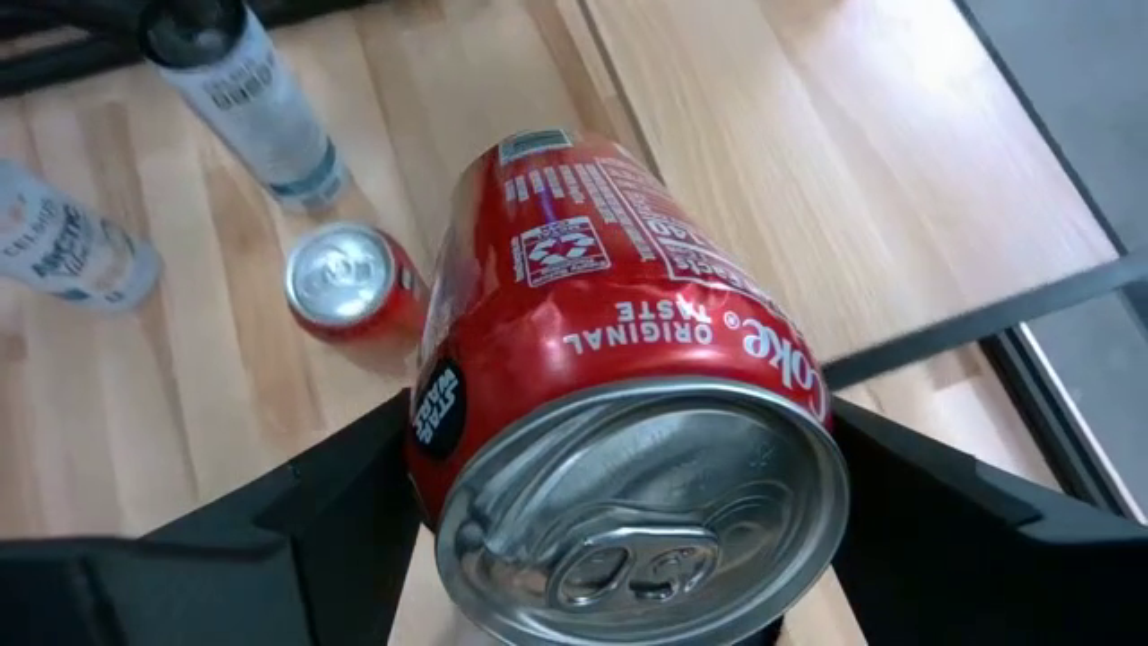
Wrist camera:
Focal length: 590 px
Which way does the red cola can seen at (352, 284) have to go in the picture to reach the Arctic Vibe can seen at (208, 47)? Up or down?
Answer:
up
So the gripper opens to 14 cm. Is the red cola can seen at (352, 284) too wide for it?
Answer:
No.
If we moved the red cola can seen at (352, 284) instead of the camera, which way sideways would it need to go to be horizontally centred in the photo?
Answer:
right
